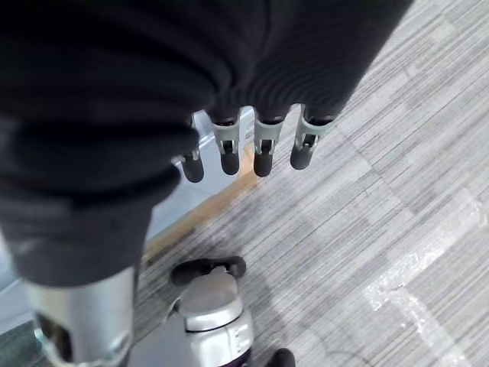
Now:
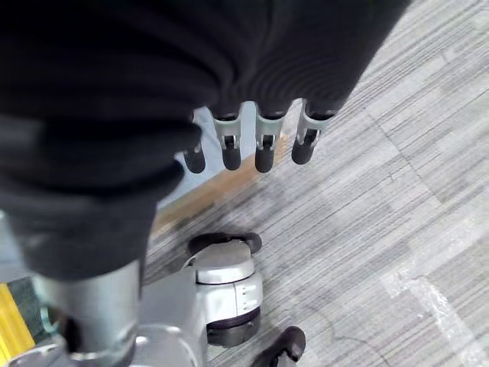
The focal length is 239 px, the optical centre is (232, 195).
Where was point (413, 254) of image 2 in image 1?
[392, 265]
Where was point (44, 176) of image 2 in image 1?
on the gripper
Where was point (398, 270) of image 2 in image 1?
[379, 282]
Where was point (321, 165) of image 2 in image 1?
[298, 184]
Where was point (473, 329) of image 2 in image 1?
[452, 334]
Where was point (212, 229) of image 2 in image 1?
[195, 256]
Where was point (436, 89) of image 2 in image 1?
[401, 104]
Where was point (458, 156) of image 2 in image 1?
[425, 168]
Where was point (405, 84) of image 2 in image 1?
[372, 101]
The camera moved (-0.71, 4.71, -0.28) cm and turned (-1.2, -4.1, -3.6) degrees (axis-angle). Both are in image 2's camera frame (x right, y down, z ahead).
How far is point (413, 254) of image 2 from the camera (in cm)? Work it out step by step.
In image 1: (392, 265)
Lens distortion: small
With the camera's turn undone = (392, 265) rotated by (1.2, 4.1, 3.6) degrees = (412, 274)
Parallax in y = 274 - 254 = 20 px
Pixels from centre = 274 - 195 = 79 px
Depth = (focal length * move down - pixels from centre * move ahead) / parallax = (239 * 4.71 - 79 * (-0.28)) / 20 = (1125.69 - (-22.12)) / 20 = 1147.81 / 20 = 57.4 cm
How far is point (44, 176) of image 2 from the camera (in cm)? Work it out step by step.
In image 1: it moves with the camera, so can't triangulate
Depth ~ 5.0 cm
